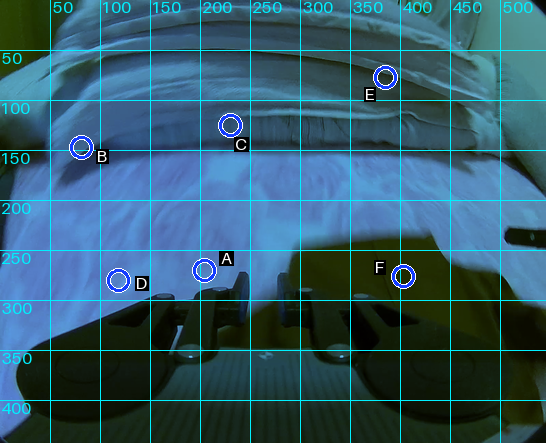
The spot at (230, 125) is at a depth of 31.0 centimeters.
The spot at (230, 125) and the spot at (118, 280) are 22.9 centimeters apart.
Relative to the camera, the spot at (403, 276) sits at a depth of 20.6 centimeters.
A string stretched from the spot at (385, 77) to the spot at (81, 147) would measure 43.2 centimeters.
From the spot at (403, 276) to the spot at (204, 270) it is 17.5 centimeters.
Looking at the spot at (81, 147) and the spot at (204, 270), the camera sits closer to the spot at (204, 270).
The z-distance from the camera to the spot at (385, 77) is 30.2 centimeters.
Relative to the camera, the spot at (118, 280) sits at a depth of 18.1 centimeters.
